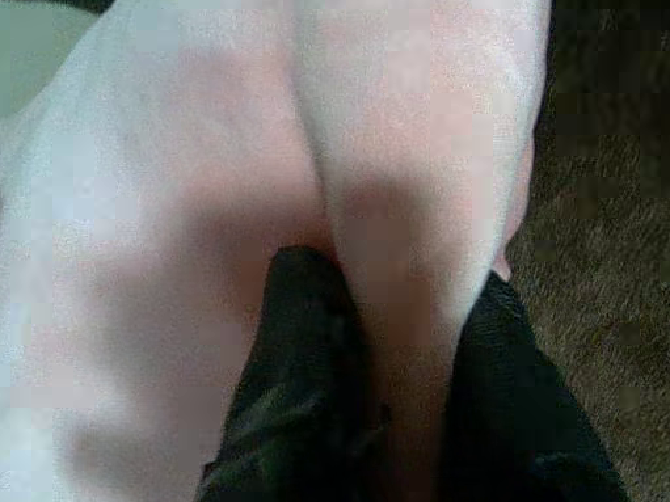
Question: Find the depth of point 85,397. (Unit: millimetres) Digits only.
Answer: 122

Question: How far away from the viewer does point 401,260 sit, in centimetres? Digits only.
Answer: 6.7

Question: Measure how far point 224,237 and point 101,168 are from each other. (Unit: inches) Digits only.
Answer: 1.5

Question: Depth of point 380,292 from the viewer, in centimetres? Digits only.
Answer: 6.8

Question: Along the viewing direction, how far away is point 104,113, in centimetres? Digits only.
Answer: 11.8

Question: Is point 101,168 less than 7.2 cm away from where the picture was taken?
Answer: No

